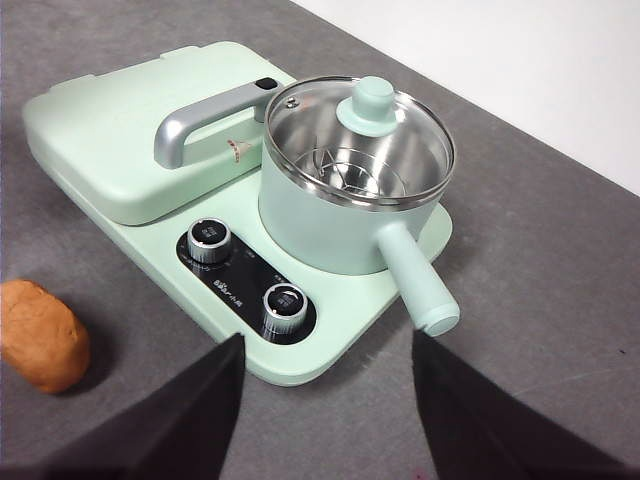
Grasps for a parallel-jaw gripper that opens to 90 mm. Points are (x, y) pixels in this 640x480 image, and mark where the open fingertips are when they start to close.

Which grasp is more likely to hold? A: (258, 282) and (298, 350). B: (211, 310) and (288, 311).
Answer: A

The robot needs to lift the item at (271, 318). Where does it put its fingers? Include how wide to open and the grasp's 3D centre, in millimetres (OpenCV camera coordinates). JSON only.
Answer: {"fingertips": [[247, 304], [317, 319]], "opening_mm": 54, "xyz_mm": [-34, 55, 339]}

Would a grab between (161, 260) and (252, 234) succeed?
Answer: No

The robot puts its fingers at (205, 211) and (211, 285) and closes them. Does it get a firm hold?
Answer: Yes

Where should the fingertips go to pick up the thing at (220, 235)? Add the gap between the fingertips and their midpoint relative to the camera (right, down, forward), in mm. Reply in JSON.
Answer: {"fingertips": [[188, 217], [235, 276]], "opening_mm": 72, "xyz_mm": [-95, 6, 365]}

